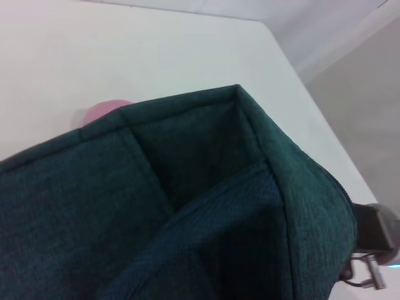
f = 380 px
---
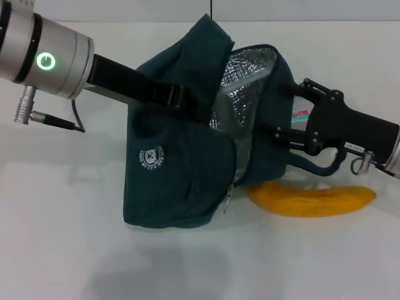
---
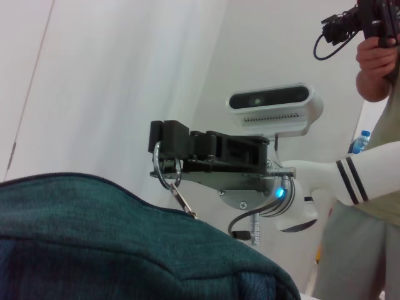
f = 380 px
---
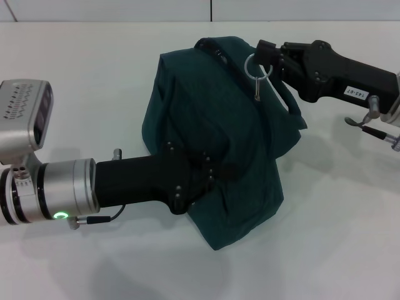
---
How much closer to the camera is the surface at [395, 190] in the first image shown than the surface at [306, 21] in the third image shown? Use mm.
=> 182
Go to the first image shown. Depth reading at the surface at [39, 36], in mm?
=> 377
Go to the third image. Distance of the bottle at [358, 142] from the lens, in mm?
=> 1460
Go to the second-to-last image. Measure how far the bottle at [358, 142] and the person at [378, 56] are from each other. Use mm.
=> 751
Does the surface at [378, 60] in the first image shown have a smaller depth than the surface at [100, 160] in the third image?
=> No
